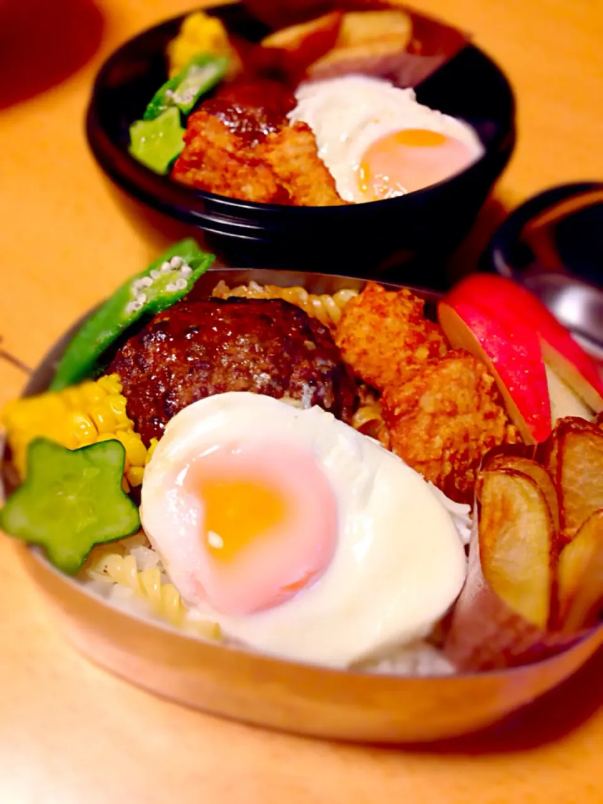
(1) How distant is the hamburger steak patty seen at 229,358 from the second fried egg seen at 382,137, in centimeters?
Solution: Roughly 14.4cm in a straight line.
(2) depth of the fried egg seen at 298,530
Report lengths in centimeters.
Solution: About 31.3cm from the camera.
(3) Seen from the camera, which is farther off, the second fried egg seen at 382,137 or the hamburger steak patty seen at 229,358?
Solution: The farther one is the second fried egg.
